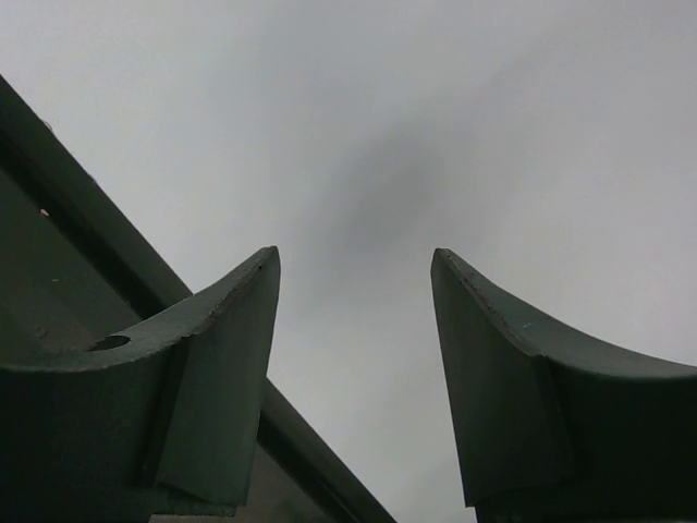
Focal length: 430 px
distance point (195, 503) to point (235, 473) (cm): 2.1
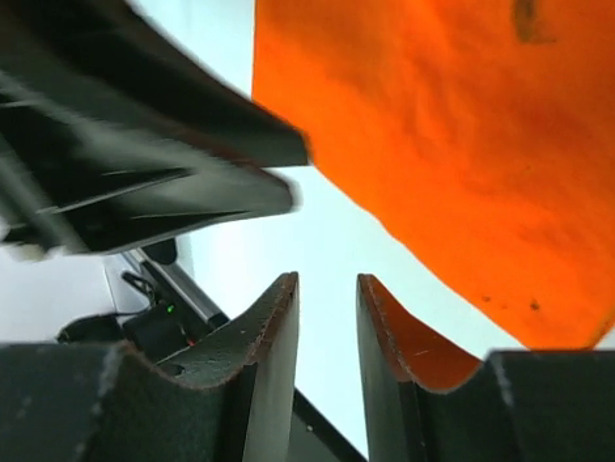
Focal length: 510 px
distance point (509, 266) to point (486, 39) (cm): 9.7
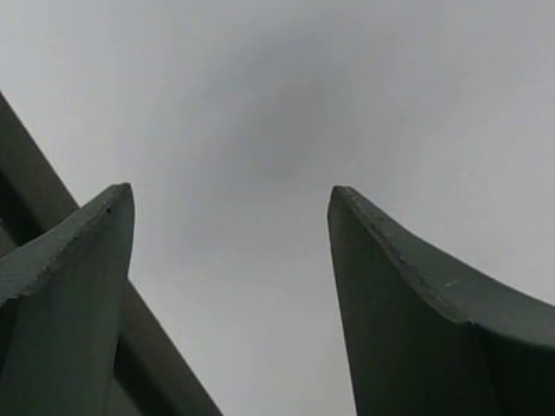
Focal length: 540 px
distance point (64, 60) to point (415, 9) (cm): 16.5
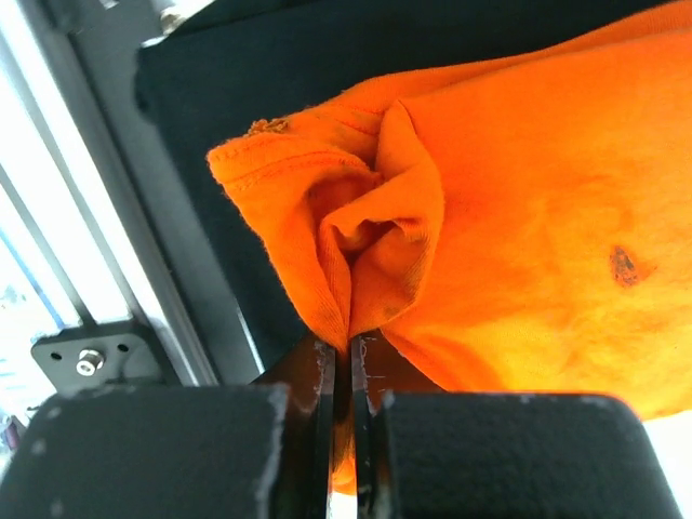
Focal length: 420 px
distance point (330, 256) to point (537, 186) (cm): 8.9
